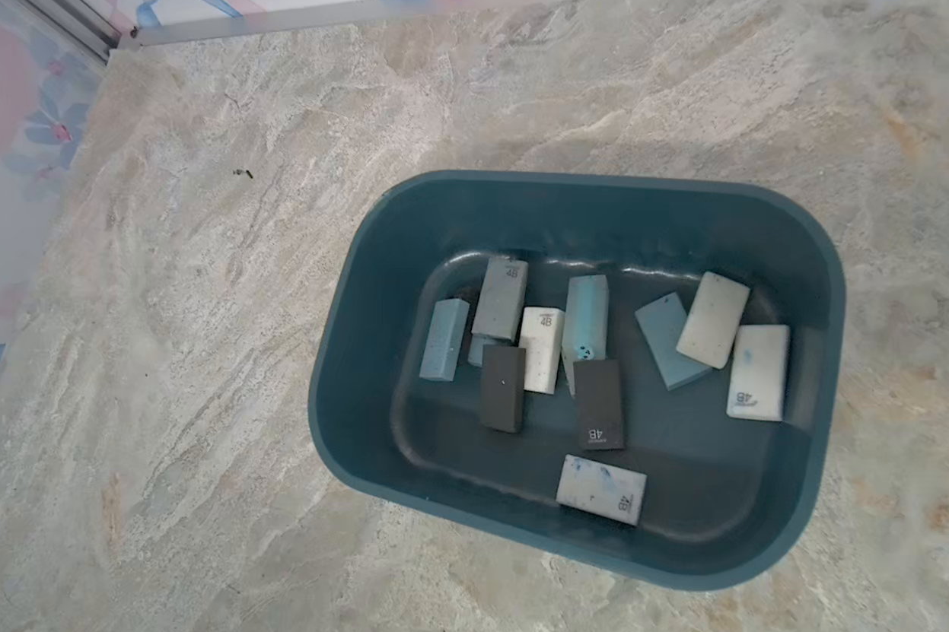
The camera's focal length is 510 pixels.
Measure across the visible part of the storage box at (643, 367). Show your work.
True size ≈ 24.6 cm
Edges: (337, 282), (831, 420)
Size in the image = √((831 − 337)² + (420 − 282)²) = 513 px
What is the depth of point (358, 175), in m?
0.381
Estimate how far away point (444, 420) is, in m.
0.313
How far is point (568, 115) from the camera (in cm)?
33.7
